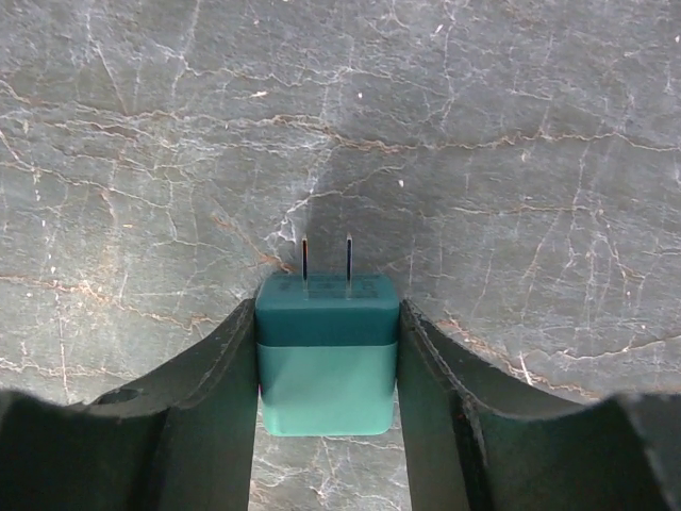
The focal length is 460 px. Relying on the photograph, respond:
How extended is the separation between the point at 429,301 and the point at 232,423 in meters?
0.08

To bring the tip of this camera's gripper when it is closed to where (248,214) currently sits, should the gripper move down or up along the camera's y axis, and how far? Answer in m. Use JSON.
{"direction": "up", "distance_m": 0.030}

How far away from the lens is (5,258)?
144 mm

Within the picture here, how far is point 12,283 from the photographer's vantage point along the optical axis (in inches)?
5.75

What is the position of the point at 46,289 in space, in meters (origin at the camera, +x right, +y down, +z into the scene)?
(-0.096, 0.011, 0.147)

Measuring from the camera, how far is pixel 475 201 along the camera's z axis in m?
0.15

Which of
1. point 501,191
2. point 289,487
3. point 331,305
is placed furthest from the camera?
point 289,487

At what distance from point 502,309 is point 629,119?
0.07 metres

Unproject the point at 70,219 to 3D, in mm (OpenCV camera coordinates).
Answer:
(-84, -11, 142)

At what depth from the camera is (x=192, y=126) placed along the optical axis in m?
0.14

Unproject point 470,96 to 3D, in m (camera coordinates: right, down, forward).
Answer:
(0.039, -0.048, 0.139)

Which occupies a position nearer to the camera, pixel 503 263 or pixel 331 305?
pixel 331 305

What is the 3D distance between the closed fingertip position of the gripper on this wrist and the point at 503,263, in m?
0.06

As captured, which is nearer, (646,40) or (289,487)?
(646,40)

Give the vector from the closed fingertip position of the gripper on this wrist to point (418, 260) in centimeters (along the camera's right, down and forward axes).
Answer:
(2.9, -1.6, 0.3)

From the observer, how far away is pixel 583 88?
0.460 feet

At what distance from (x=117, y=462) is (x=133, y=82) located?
0.376ft

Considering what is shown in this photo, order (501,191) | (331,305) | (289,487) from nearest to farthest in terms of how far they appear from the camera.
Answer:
(331,305) < (501,191) < (289,487)

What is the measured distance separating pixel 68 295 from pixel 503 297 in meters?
0.14

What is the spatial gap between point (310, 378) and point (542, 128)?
0.10 m

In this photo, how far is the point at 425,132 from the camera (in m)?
0.14

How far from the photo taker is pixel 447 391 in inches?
3.12

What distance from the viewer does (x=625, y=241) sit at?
0.509ft

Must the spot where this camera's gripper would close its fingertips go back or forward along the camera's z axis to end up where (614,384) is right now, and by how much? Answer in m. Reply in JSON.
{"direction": "forward", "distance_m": 0.021}

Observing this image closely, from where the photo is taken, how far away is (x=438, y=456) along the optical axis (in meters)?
0.09

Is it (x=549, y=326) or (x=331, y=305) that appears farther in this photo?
(x=549, y=326)

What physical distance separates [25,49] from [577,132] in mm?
165
